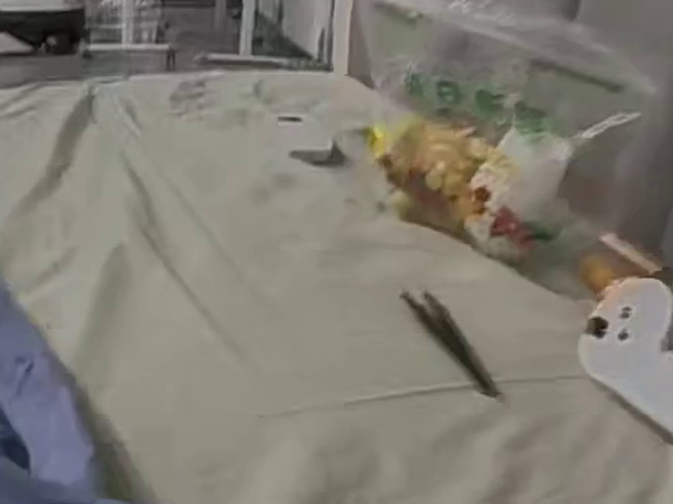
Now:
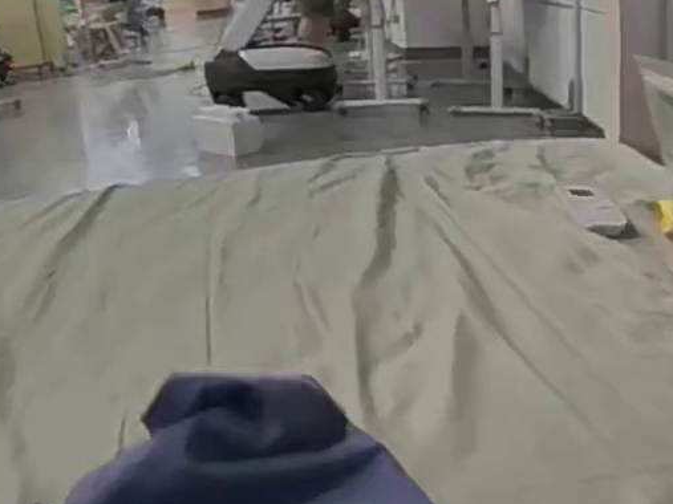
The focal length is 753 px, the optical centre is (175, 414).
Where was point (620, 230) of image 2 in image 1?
[325, 155]
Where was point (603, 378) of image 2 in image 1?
[274, 306]
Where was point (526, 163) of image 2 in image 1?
[239, 92]
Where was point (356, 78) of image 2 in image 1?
[105, 23]
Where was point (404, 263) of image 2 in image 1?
[72, 188]
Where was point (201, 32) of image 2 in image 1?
out of view
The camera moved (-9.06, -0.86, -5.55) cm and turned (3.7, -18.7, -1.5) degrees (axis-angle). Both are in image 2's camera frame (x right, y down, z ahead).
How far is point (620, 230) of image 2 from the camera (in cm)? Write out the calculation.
In image 1: (325, 155)
Lens distortion: too large to triangulate
Estimated depth ~ 65.6 cm
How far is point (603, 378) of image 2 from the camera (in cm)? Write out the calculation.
In image 1: (274, 306)
Lens distortion: too large to triangulate
Estimated depth ~ 46.0 cm
